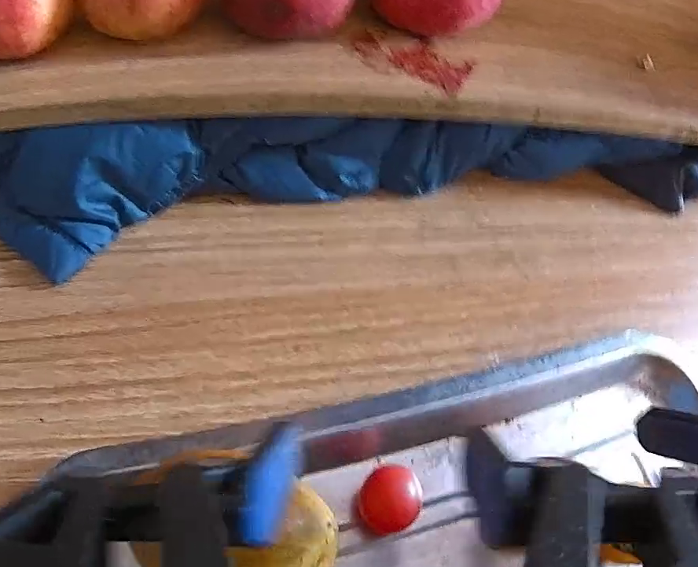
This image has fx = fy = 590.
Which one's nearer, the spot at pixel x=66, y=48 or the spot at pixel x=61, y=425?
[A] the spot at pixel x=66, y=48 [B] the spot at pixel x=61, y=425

[B]

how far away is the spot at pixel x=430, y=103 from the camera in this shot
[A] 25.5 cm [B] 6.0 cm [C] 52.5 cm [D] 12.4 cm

[A]

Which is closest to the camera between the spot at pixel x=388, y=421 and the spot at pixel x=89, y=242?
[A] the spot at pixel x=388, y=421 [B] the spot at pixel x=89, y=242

[A]

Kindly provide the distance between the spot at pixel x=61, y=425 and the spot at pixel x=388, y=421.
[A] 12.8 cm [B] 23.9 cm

[A]

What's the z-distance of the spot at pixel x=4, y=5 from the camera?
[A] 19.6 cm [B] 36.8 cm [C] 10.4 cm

[A]

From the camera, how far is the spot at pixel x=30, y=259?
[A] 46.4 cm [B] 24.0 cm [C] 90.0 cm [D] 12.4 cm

[B]

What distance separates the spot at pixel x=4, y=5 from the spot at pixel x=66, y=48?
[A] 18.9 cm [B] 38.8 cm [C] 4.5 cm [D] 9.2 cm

[C]

